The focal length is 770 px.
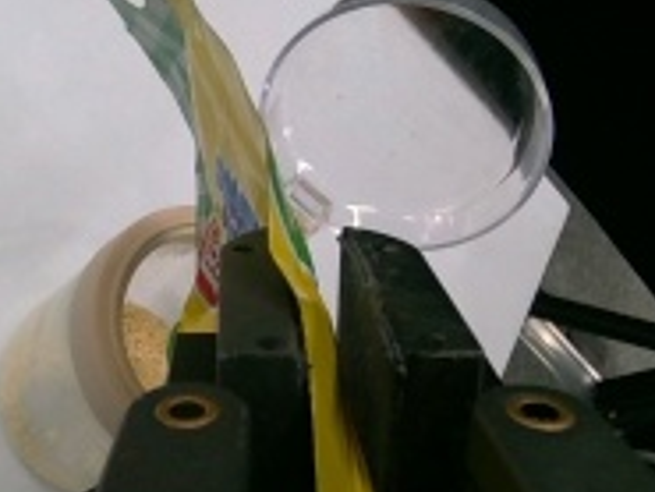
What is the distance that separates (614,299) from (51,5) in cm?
151.2

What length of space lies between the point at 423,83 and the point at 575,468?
0.16m

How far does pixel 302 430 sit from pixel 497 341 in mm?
370

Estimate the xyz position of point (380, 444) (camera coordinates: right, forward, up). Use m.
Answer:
(0.006, 0.083, -0.021)

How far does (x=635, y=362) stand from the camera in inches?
64.53

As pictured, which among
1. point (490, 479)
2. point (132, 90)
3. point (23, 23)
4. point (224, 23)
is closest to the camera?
point (490, 479)

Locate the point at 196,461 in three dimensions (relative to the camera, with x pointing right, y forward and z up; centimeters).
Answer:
(-1.2, 6.6, -1.9)

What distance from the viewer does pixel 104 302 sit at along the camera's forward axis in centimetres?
20.5

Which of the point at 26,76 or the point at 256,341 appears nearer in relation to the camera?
the point at 256,341

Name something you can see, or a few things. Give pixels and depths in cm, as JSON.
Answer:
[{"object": "small jar", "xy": [79, 366], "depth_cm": 20.4}]

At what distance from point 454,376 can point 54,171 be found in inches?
10.52

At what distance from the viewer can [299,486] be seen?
0.08 m

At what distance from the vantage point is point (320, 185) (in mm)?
238

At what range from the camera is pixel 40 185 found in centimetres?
30.4

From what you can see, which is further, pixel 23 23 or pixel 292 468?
pixel 23 23

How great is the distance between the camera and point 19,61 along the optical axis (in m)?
0.32

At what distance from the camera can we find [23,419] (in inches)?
10.21

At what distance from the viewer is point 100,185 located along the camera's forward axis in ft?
1.06
